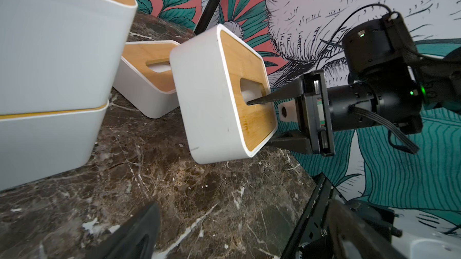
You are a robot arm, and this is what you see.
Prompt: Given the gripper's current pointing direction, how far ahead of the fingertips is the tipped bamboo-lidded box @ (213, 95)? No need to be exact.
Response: Only counting the approach direction, the tipped bamboo-lidded box @ (213, 95) is forward of the fingertip plane by 8 cm.

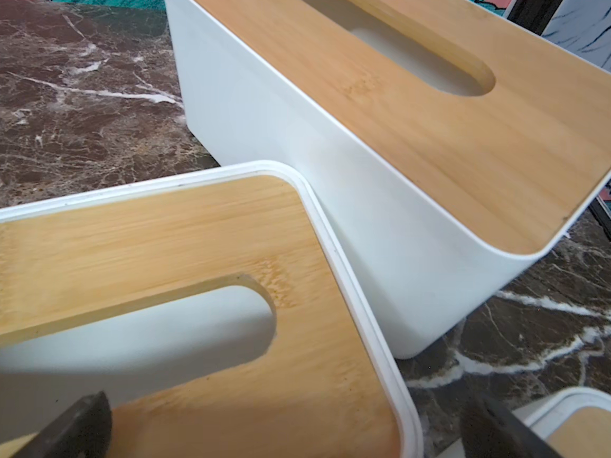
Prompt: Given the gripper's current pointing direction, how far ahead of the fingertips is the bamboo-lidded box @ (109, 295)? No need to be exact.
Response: Only counting the approach direction, the bamboo-lidded box @ (109, 295) is forward of the fingertip plane by 3 cm.

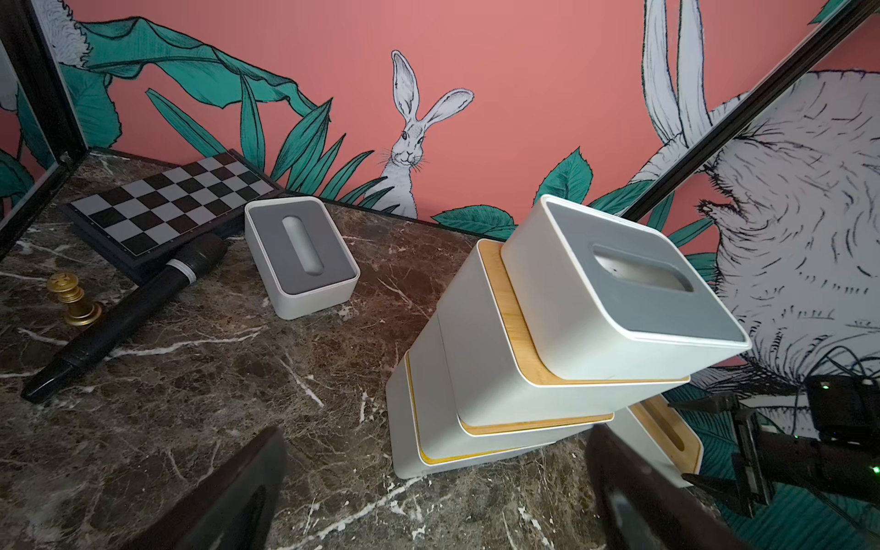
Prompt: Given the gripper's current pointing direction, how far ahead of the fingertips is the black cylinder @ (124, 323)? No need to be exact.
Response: Only counting the approach direction, the black cylinder @ (124, 323) is forward of the fingertip plane by 22 cm.

